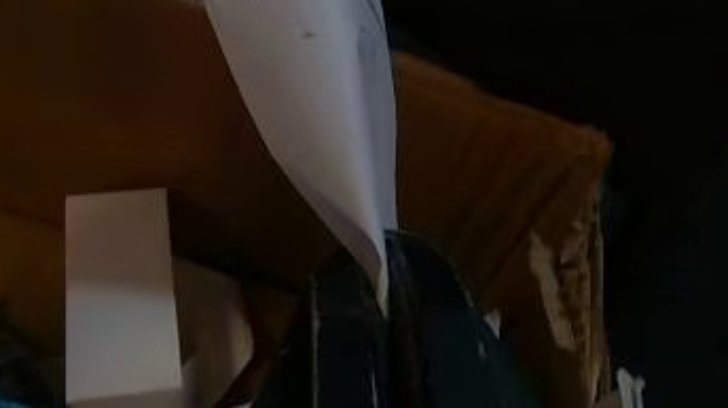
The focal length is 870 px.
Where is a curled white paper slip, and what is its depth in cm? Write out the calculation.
Location: (322, 70)
Endpoints: (270, 150), (395, 98)
Size in pixels = √((395 − 270)² + (150 − 98)²) = 135 px
Actual size ≈ 1.6 cm
Distance = focal length × actual size / size in pixels = 870 × 1.6 / 135 = 10.3 cm
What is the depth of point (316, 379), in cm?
7.3
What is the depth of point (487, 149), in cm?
30.1
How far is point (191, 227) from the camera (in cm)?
39.1
